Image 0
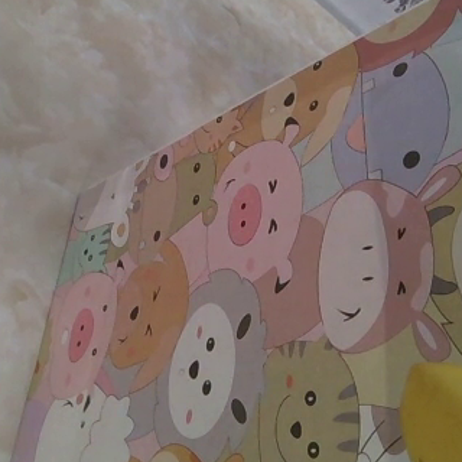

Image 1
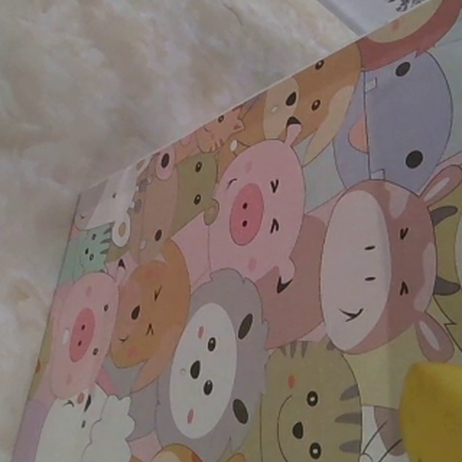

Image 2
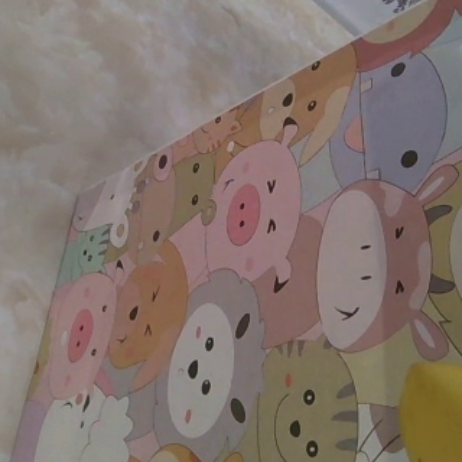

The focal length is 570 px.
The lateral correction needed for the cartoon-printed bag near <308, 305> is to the right.
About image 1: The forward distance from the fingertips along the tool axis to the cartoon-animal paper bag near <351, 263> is 8.0 cm.
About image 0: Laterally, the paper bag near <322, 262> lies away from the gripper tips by 5.5 cm right.
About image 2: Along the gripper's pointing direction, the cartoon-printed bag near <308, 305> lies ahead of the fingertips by 8.1 cm.
